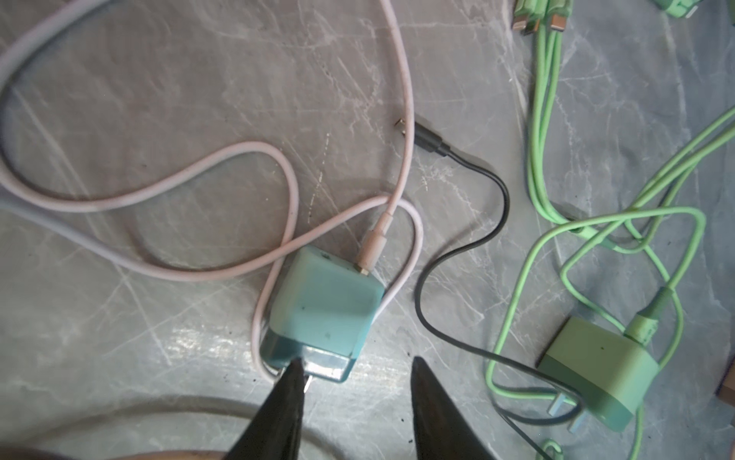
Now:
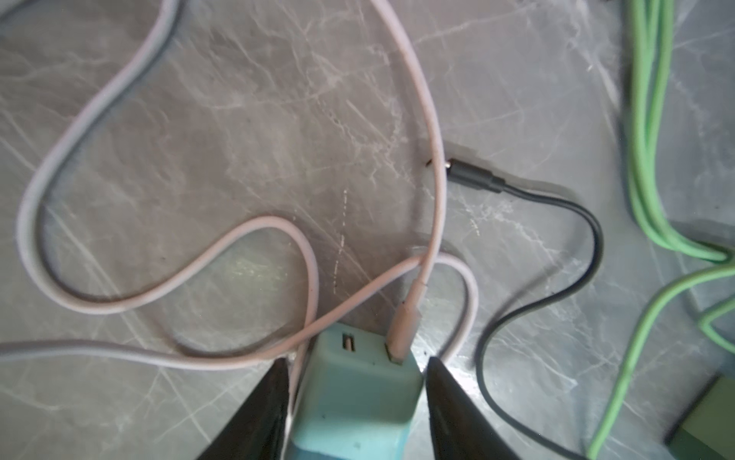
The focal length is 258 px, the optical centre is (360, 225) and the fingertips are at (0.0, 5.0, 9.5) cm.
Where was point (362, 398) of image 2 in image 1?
[335, 296]
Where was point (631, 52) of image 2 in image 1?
[535, 75]
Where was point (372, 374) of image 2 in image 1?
[346, 276]
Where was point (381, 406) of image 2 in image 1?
[350, 303]
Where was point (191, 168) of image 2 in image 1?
[187, 83]
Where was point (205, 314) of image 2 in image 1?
[181, 227]
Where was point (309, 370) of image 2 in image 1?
[290, 273]
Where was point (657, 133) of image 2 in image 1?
[545, 135]
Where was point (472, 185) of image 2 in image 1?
[427, 147]
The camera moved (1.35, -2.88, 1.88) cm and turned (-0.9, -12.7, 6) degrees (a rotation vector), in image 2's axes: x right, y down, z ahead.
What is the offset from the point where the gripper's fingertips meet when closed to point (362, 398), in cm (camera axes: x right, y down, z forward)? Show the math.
Same point in image 1: (335, 296)
Lens distortion: small
Without the rotation = (335, 296) rotated by (0.9, 12.7, -6) degrees = (400, 291)
Shift in y = 291 - 398 = -107 px
Pixels from centre = 291 - 225 = 66 px
Depth = (focal length × move down - pixels from centre × move ahead) / shift = (258 × (-2.88) - 66 × 1.88) / (-107) = (-743.04 - 124.08) / (-107) = -867.12 / (-107) = 8.1 cm
Right of the camera ≈ 0.1 cm
Down from the camera ≈ 5.1 cm
From the fingertips = (right, down, depth) - fingertips = (0.1, 5.1, 8.1) - (0.0, 5.0, 9.5) = (0.1, 0.1, -1.4) cm
If I closed now, would that point be between the fingertips? yes
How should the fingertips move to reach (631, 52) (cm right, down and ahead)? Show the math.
Same point in image 1: (535, 75)
Lens distortion: small
Without the rotation = (535, 75) rotated by (0.9, 12.7, -6) degrees = (615, 14)
Shift in y = 14 - 52 = -38 px
Pixels from centre = 14 - 225 = -211 px
Depth = (focal length × move down - pixels from centre × move ahead) / shift = (258 × (-2.88) - (-211) × 1.88) / (-38) = (-743.04 - (-396.68)) / (-38) = -346.36 / (-38) = 9.1 cm
Right of the camera ≈ 9.6 cm
Down from the camera ≈ -5.7 cm
From the fingertips = (right, down, depth) - fingertips = (9.6, -5.7, 9.1) - (0.0, 5.0, 9.5) = (9.6, -10.7, -0.4) cm
If I closed now, would that point be between the fingertips? no
